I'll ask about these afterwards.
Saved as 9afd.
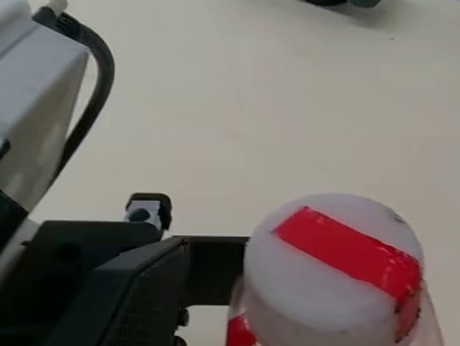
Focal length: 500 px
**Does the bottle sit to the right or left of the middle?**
Right.

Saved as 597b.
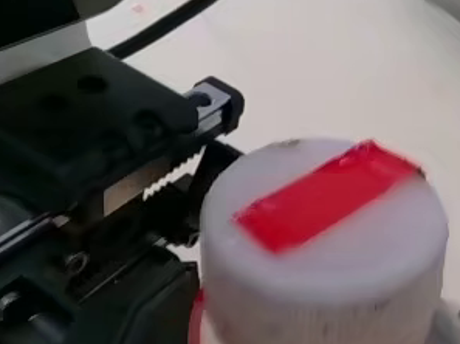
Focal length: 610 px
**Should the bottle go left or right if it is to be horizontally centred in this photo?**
Left.

